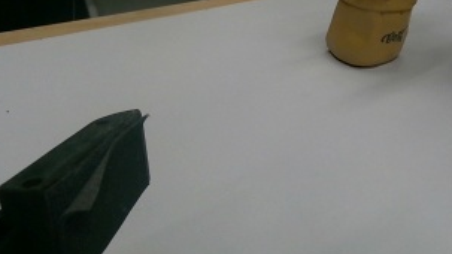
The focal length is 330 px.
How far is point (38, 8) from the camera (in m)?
1.44
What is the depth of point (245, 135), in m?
0.24
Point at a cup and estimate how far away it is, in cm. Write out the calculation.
Pixel: (370, 20)
Endpoints: (338, 0), (410, 21)
Size in pixels = √((410 - 338)² + (21 - 0)²) = 75 px
Actual size ≈ 7.5 cm
Distance from the camera = focal length · actual size / size in pixels = 330 · 7.5 / 75 = 33.0 cm
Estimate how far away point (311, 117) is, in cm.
26.5
